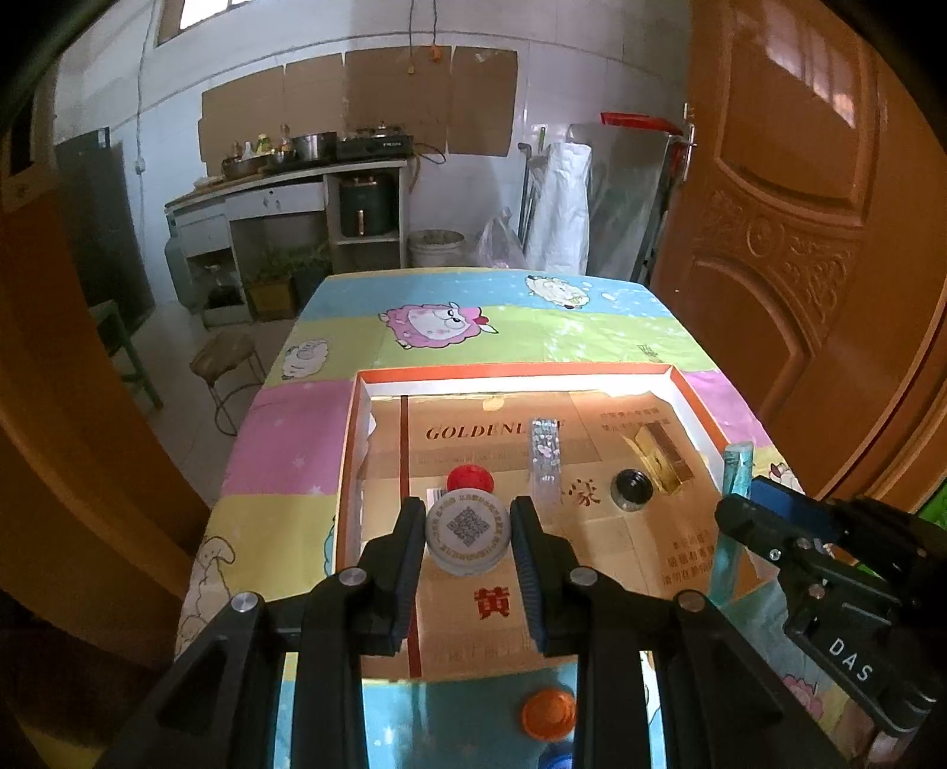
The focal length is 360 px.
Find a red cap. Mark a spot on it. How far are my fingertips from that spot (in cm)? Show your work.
Where the fingertips would meet: pixel (468, 508), depth ≈ 13.1 cm
Red cap: pixel (470, 478), depth ≈ 23.5 cm
Ahead = object depth − fingertip depth = 23.5 − 13.1 = 10.4 cm
Right of the fingertips ≈ 0.1 cm
Down from the fingertips ≈ 0.7 cm
Total distance = √(ahead² + right² + down²) = √(10.4² + 0.1² + 0.7²) = 10.4 cm
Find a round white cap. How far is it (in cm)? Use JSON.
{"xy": [467, 534], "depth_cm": 11.6}
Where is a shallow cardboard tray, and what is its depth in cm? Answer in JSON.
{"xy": [699, 407], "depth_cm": 28.4}
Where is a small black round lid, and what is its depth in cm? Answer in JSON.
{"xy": [632, 489], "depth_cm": 23.5}
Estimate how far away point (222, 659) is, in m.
0.04
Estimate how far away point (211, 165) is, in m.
1.32
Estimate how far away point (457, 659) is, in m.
0.17
